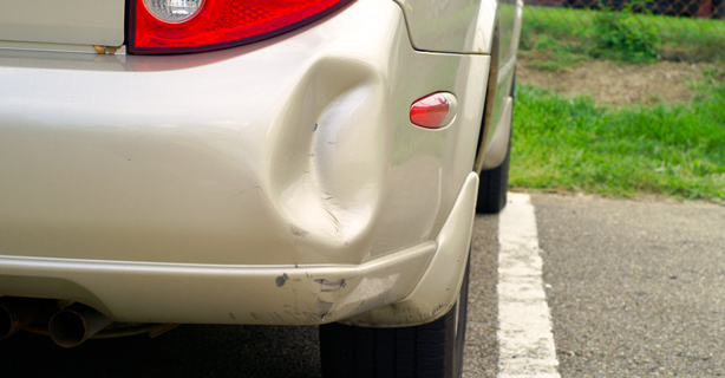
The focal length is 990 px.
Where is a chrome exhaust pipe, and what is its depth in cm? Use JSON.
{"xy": [76, 325], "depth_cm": 147.8}
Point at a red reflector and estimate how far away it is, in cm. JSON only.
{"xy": [431, 111], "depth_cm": 143.1}
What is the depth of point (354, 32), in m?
1.328
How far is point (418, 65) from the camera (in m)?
1.402
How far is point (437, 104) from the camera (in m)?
1.444
